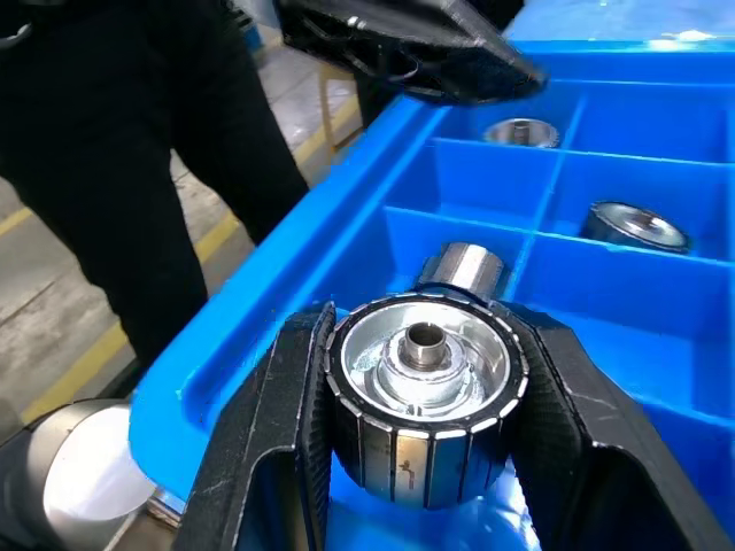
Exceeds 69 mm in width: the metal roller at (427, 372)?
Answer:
No
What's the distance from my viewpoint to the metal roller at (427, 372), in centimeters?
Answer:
7.5 cm
